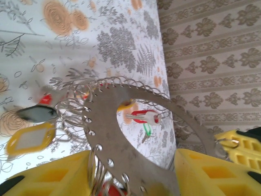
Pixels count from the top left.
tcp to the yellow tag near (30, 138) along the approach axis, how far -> 4.8 cm
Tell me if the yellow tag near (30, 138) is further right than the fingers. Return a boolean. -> false
